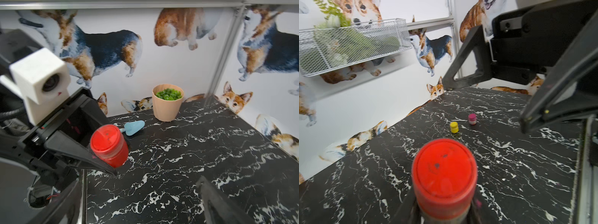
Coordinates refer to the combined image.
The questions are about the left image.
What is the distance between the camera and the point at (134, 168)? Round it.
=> 42 centimeters
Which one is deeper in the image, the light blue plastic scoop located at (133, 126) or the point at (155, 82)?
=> the point at (155, 82)
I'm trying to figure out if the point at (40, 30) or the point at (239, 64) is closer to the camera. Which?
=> the point at (40, 30)
